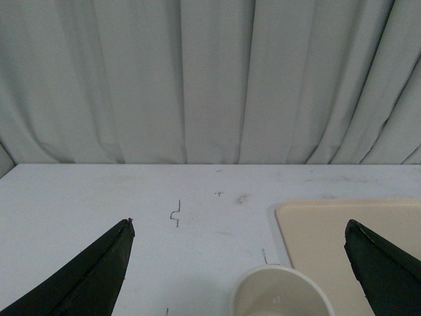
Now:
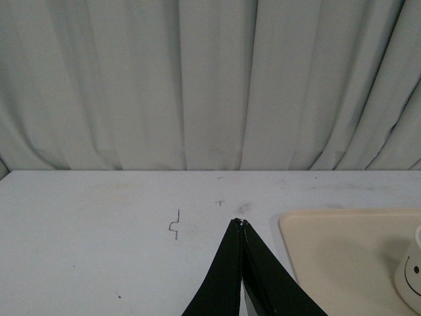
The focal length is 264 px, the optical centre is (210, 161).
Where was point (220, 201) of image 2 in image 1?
[219, 192]
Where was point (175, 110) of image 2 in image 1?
[176, 105]
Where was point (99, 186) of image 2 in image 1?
[103, 178]
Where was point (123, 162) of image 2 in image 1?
[126, 155]
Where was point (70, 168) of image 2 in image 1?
[74, 161]
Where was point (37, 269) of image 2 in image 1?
[46, 254]
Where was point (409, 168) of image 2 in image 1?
[401, 163]
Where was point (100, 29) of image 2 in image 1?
[105, 27]
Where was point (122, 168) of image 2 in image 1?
[125, 162]
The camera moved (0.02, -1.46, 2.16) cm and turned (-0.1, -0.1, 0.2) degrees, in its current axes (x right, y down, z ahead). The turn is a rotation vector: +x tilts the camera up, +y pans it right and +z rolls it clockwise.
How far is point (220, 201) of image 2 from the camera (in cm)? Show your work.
Same point in image 1: (219, 192)
Lens distortion: small
Corrected for the turn = (219, 192) rotated by (0.1, 0.1, -0.2) degrees = (220, 192)
Parallax in y = 192 - 201 = -9 px, too small to triangulate
Estimated depth ≈ 50.3 cm
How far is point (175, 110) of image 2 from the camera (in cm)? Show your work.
Same point in image 1: (176, 105)
Lens distortion: small
Corrected for the turn = (176, 105) rotated by (0.1, 0.1, -0.2) degrees = (176, 105)
Parallax in y = 105 - 110 = -5 px, too small to triangulate
Estimated depth ≈ 49.8 cm
